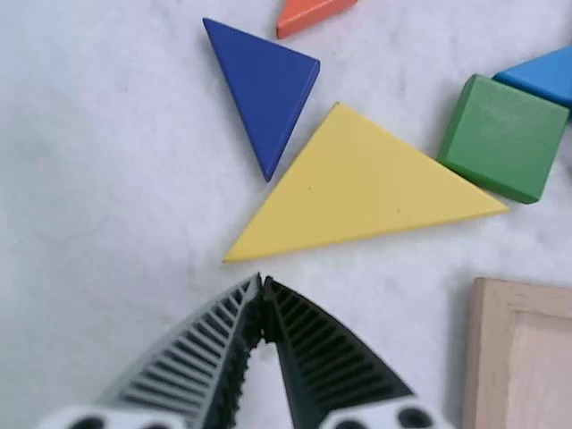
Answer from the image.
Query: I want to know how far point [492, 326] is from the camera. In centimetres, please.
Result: 12.7 cm
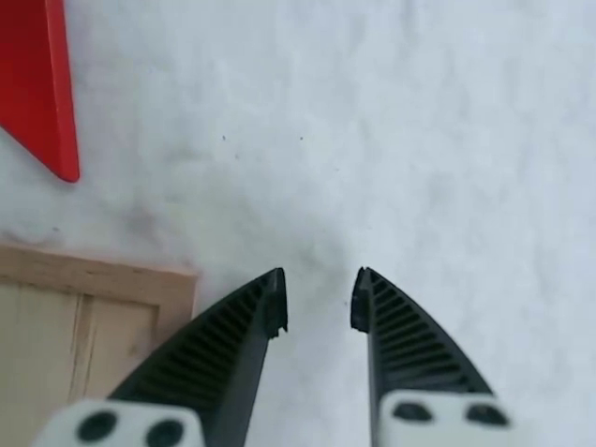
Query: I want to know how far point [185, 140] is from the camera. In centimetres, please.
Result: 12.6 cm
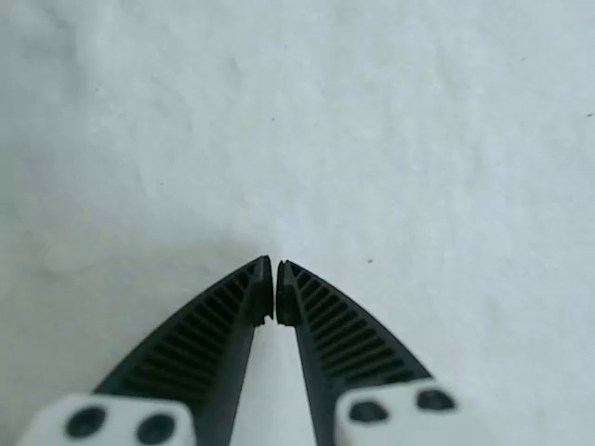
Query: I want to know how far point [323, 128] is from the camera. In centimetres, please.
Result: 15.3 cm
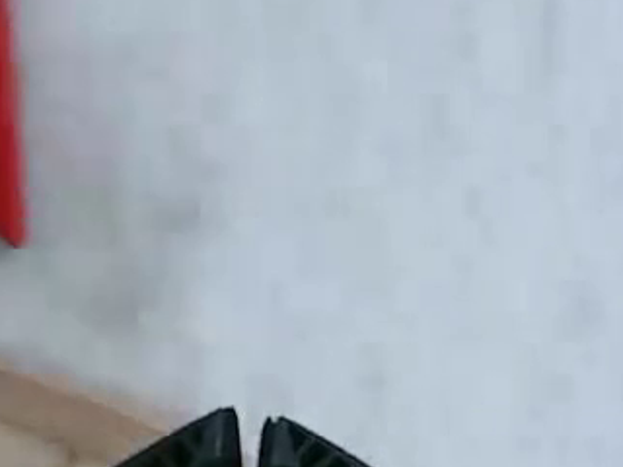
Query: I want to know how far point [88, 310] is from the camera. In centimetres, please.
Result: 16.5 cm
